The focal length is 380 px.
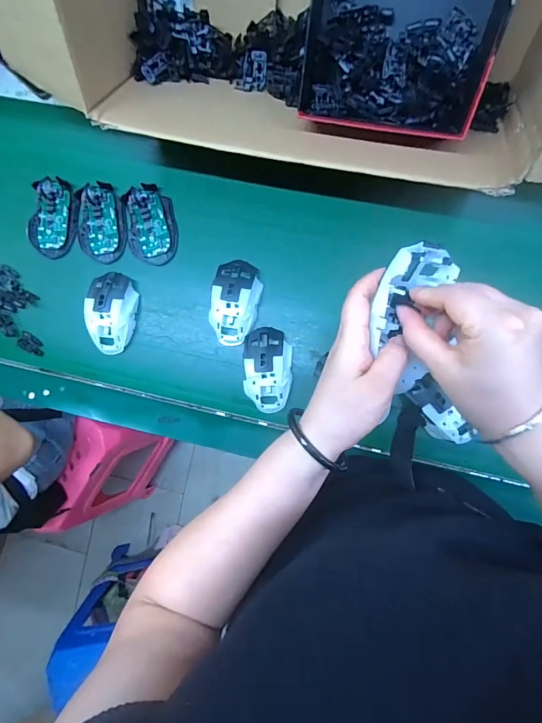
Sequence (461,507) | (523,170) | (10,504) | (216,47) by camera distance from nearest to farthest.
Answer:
1. (461,507)
2. (523,170)
3. (216,47)
4. (10,504)

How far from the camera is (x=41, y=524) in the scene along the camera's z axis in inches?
31.57

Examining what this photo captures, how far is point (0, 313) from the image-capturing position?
57.2 centimetres

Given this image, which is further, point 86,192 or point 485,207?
point 86,192

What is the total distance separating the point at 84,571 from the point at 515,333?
160.1 centimetres

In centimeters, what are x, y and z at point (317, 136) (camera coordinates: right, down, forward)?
(5.8, -28.2, 47.6)

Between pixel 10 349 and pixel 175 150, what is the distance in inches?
15.29

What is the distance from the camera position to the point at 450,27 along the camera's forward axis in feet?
1.372

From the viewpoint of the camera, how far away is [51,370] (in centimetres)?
58.1

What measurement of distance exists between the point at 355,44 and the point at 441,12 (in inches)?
3.70

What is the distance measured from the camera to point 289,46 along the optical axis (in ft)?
1.595

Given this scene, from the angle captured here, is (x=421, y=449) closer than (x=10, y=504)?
Yes

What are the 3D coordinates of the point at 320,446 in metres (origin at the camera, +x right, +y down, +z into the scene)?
(0.035, 0.060, 0.269)

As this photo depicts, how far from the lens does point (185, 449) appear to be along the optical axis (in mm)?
1353

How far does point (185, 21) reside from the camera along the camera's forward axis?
0.485 meters

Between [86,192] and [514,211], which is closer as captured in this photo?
[514,211]

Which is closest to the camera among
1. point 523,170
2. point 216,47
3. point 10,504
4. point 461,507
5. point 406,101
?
point 461,507

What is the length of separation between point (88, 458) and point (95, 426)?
7.8cm

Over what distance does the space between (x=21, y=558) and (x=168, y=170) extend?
158.4 centimetres

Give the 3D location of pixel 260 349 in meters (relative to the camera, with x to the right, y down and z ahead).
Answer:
(-0.014, -0.016, 0.509)

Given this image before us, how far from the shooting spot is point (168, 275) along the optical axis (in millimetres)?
558

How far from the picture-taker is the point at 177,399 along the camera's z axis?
0.559 metres

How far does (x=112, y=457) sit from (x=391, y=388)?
0.826m
